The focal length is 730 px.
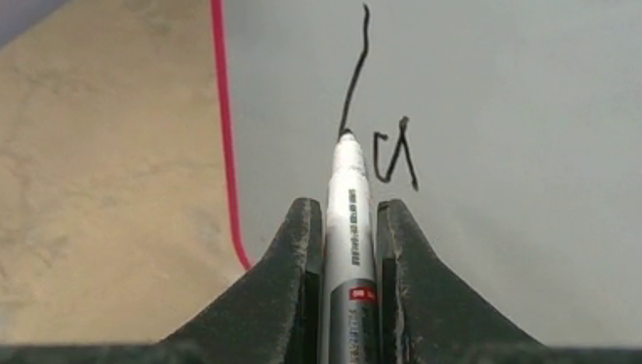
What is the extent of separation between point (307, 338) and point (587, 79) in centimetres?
14.1

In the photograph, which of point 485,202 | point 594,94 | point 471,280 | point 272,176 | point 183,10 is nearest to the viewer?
point 594,94

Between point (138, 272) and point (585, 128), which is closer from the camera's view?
point (585, 128)

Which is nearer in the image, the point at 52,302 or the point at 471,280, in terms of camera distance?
the point at 471,280

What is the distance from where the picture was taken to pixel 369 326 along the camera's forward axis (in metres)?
0.091

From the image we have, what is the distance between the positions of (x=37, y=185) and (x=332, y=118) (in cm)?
26.6

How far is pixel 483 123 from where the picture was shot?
0.749ft

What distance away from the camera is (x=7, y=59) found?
0.569 meters

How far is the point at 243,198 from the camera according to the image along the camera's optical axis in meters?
0.339

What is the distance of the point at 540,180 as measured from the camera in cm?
22.3

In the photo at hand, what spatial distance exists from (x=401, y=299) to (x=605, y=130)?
0.127 m

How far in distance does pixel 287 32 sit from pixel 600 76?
12.2 centimetres

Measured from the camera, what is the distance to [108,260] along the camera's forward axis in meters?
0.414

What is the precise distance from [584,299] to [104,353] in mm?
218

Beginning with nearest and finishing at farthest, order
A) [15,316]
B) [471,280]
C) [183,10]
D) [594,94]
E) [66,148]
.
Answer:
[594,94] < [471,280] < [15,316] < [66,148] < [183,10]

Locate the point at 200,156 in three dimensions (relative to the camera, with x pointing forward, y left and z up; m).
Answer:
(0.453, 0.074, 0.016)

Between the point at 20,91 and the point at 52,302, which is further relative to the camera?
the point at 20,91

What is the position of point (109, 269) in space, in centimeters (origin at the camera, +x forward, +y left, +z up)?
(41.0, 11.6, -4.7)

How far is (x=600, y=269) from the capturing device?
22.1 centimetres

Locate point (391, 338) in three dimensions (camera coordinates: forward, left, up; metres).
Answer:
(0.087, -0.008, -0.018)

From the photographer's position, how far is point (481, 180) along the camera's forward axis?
23.8cm

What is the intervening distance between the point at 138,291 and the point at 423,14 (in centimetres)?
23.9

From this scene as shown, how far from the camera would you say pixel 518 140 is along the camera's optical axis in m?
0.222
